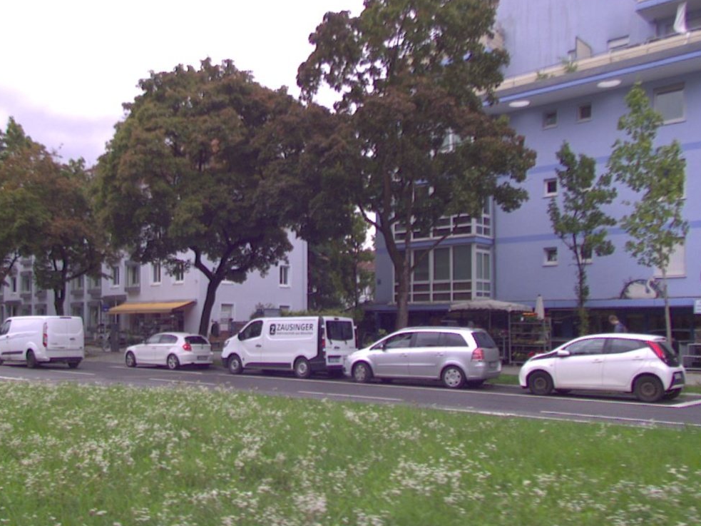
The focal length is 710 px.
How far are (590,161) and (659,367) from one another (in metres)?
12.2

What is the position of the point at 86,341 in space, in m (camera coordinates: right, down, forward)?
(-9.62, 2.75, 24.89)

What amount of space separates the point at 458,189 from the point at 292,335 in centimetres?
715

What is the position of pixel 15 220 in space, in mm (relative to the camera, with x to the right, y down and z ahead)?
(-17986, -2270, 36414)

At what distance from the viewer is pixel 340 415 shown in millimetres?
9989

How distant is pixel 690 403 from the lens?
1593cm

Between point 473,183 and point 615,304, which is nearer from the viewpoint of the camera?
point 473,183

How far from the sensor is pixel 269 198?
24.4 meters

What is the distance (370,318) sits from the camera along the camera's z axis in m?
35.4

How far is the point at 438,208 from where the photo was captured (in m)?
26.1

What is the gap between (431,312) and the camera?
32.4 m

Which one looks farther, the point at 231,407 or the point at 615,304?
the point at 615,304

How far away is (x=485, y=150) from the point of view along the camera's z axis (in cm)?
2353

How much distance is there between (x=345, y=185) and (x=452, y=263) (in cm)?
909

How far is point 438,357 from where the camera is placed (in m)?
19.3

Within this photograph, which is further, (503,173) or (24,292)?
(24,292)

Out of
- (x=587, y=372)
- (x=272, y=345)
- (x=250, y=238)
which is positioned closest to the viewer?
(x=587, y=372)

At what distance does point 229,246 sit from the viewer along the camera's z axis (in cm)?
3070

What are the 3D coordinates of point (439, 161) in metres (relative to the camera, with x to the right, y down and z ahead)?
(3.03, -3.44, 25.97)

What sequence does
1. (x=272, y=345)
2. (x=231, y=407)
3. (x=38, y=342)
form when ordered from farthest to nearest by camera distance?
(x=38, y=342) → (x=272, y=345) → (x=231, y=407)

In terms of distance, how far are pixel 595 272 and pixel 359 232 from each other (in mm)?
10036

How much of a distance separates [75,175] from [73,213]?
3.49 metres

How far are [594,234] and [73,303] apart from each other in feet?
131
